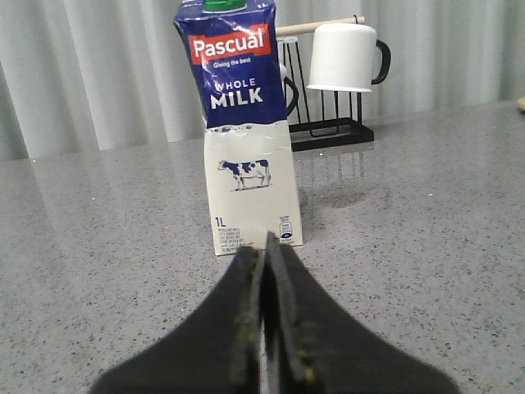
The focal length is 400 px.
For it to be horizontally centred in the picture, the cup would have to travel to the left.
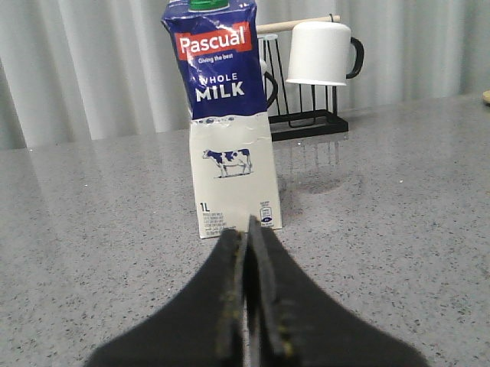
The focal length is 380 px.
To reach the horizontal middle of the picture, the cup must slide left.
